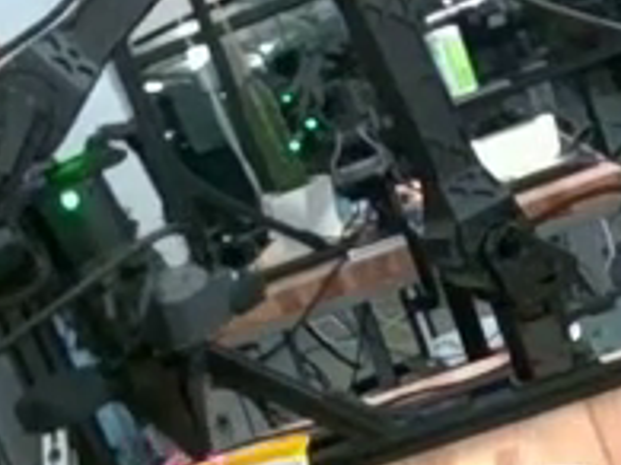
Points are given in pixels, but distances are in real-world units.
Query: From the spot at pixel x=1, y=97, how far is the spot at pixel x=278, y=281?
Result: Roughly 51.0 in in a straight line.
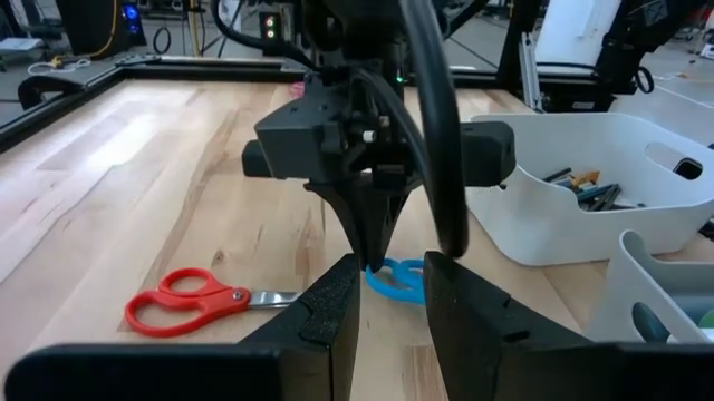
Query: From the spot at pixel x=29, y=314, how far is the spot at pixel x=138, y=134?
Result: Roughly 11.7 in in a straight line.
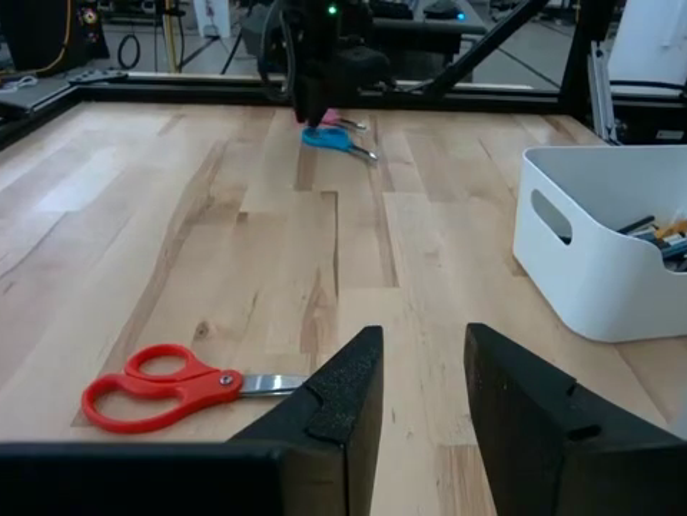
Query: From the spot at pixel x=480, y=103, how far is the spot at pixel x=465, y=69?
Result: Roughly 2.2 in in a straight line.
